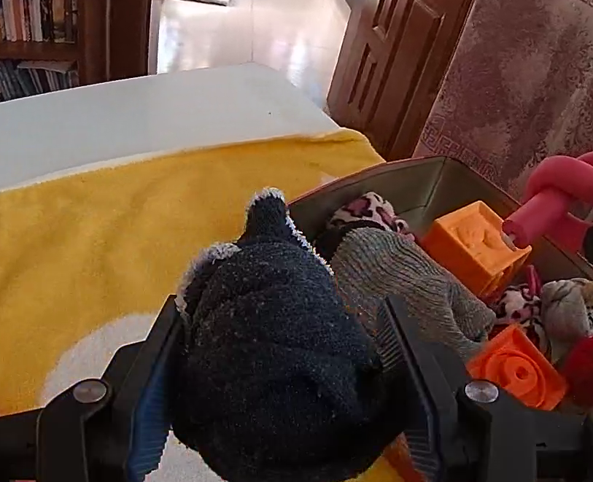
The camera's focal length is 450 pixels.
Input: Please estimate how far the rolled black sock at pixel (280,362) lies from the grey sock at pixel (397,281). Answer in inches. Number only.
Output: 5
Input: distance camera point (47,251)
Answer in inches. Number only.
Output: 11
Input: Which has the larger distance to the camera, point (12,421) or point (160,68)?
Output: point (160,68)
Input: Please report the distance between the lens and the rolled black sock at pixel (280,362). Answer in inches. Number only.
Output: 3
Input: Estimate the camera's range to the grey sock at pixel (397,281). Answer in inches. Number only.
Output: 8
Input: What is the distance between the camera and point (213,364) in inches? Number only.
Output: 3
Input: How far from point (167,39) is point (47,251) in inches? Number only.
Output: 87
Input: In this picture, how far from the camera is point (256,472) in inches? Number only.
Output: 3
